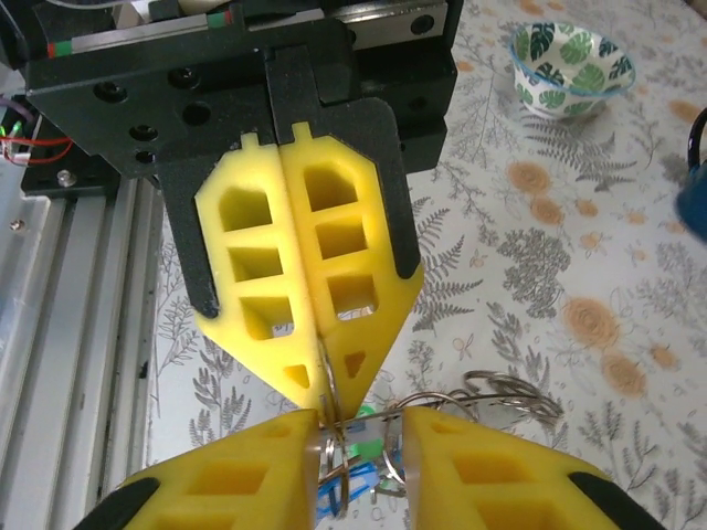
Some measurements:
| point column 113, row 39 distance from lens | 0.09 m. |
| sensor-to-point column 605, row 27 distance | 0.57 m. |
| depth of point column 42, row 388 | 0.26 m. |
